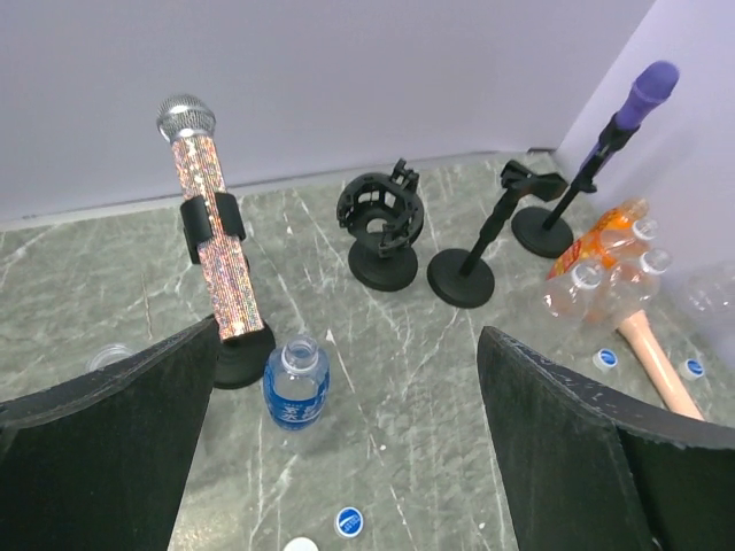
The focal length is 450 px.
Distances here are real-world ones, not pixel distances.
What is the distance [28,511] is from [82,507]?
12mm

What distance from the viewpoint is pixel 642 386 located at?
2.195 feet

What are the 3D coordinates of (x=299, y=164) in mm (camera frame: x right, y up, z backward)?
(-116, 197, -780)

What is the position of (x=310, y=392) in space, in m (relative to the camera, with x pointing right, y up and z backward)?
(-0.049, -0.100, -0.397)

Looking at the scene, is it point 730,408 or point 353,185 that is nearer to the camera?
point 353,185

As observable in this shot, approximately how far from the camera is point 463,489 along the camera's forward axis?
53.8 centimetres

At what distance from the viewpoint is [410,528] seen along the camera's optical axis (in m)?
0.503

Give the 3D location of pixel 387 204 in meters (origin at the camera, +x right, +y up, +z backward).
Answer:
(0.027, 0.093, -0.570)

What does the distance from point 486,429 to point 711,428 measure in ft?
1.825

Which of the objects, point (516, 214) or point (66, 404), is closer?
point (66, 404)

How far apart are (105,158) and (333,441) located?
50.1 cm

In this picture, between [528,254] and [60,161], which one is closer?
[60,161]

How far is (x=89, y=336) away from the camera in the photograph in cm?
56.0

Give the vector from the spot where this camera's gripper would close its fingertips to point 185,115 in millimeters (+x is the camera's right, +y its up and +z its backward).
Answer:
(-156, 164, -252)

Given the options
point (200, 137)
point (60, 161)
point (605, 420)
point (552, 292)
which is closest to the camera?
point (605, 420)

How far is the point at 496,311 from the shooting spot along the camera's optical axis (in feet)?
2.296

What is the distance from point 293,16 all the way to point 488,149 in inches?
20.13

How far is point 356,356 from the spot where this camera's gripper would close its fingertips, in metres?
0.471

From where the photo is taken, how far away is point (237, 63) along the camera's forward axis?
0.591 m

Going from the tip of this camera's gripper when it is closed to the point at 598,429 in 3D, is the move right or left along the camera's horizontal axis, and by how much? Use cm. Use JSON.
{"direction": "right", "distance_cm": 4.3}

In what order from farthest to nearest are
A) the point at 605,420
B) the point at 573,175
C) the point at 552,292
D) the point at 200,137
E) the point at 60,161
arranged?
the point at 573,175, the point at 60,161, the point at 552,292, the point at 200,137, the point at 605,420

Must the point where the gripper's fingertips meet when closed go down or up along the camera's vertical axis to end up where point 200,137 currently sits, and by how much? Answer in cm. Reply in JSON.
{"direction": "up", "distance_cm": 14.6}

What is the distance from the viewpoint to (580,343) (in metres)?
0.691

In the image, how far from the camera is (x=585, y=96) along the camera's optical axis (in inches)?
35.04

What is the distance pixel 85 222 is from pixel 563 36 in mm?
818

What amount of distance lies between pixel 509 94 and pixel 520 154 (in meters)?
0.164

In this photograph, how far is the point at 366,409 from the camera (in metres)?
0.573
